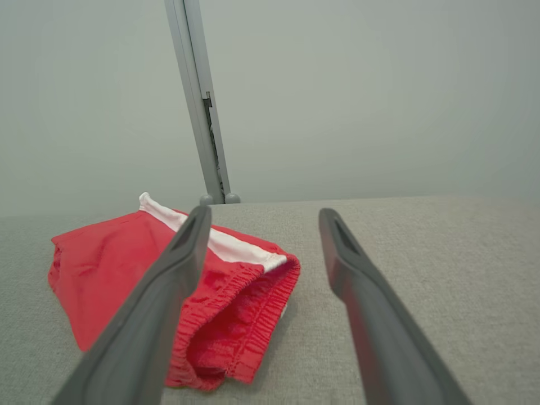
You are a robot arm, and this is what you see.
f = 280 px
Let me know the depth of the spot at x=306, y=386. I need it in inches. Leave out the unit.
7.2
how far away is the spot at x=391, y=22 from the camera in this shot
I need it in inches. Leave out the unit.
20.0
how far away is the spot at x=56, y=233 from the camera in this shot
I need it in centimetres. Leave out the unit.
39.1
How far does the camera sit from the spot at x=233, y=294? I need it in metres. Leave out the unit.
0.184
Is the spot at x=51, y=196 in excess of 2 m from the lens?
no
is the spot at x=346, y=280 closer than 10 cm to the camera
yes
